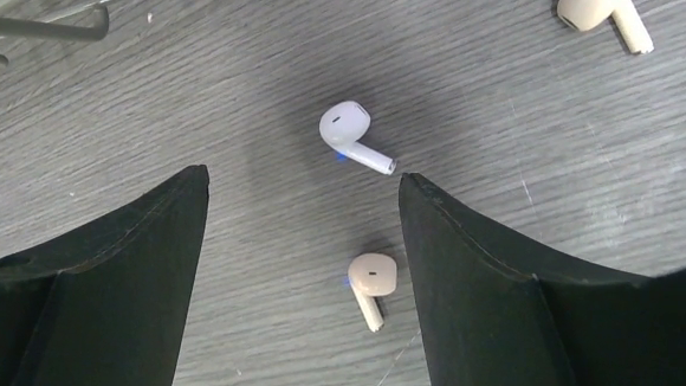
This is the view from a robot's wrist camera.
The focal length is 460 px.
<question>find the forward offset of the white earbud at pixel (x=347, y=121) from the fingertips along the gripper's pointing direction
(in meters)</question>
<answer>0.024 m</answer>
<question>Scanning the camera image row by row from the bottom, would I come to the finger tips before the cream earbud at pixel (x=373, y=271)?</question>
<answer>no</answer>
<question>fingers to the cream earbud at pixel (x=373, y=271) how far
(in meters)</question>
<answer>0.044 m</answer>
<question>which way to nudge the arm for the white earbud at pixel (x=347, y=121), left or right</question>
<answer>right</answer>
